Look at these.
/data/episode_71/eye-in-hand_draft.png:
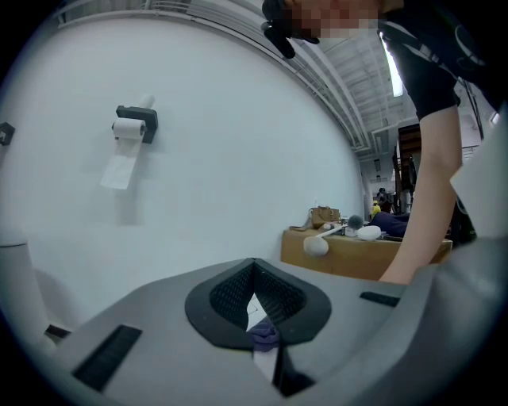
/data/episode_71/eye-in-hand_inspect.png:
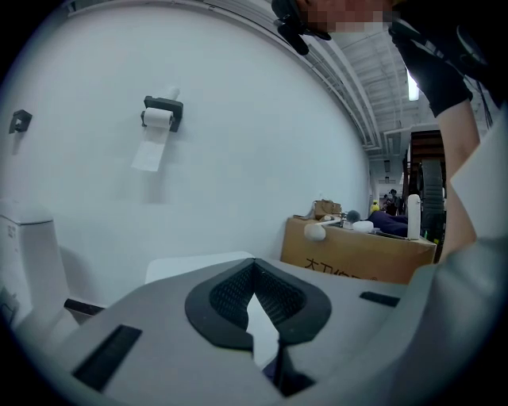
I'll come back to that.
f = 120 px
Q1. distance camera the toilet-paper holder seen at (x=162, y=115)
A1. 315 mm

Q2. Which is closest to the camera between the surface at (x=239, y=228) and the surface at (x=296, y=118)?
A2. The surface at (x=239, y=228)

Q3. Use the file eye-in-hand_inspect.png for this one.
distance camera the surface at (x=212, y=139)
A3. 518 mm

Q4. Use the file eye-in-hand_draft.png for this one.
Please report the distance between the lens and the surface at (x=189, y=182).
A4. 445 mm

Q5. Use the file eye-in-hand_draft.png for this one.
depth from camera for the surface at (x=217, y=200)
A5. 507 mm

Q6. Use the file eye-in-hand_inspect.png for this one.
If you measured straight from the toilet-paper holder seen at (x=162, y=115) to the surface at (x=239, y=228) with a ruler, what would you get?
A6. 607 mm

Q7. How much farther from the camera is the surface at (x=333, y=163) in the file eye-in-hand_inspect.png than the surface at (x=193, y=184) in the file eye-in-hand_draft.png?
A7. 671 mm

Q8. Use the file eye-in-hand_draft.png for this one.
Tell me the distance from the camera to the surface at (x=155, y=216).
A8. 370 mm

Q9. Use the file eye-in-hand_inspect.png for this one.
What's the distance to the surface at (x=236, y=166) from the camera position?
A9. 589 mm

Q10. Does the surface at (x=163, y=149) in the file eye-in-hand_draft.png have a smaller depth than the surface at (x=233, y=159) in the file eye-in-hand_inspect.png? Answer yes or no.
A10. Yes

